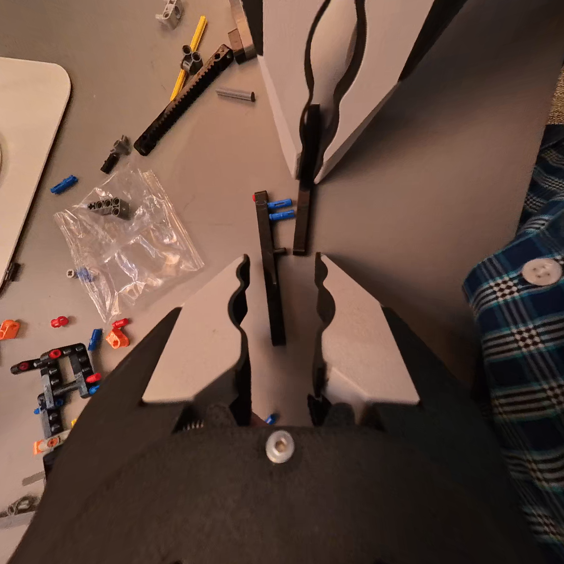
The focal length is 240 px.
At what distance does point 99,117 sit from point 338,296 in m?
0.254

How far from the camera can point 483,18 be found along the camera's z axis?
0.148 metres

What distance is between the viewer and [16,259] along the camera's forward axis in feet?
0.673

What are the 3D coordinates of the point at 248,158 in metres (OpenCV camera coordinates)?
(-0.024, -0.089, 0.171)

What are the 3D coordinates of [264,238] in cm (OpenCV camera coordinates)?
(-1.2, -2.9, 15.6)

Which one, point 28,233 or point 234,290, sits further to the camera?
point 28,233

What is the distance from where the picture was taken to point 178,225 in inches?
6.93

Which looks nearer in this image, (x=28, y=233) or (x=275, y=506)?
(x=275, y=506)

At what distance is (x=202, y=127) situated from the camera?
0.594 ft

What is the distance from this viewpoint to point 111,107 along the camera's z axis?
20.1cm

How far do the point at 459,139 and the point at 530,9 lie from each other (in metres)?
0.088

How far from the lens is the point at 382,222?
148mm

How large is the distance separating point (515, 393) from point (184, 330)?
5.01 inches

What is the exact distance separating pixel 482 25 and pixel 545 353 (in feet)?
0.649

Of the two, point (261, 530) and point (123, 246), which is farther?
point (123, 246)

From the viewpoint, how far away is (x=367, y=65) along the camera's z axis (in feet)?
0.328

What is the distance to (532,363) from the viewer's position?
0.088 metres
